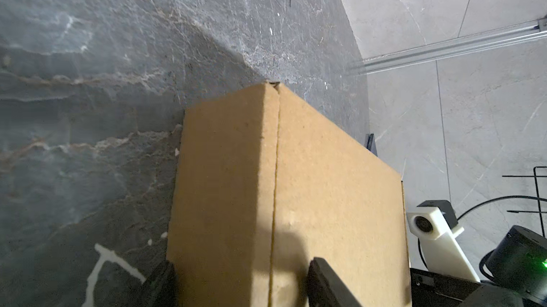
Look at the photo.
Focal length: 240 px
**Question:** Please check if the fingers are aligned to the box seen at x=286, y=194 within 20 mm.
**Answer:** nope

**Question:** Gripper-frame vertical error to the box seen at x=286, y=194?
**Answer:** 27 mm up

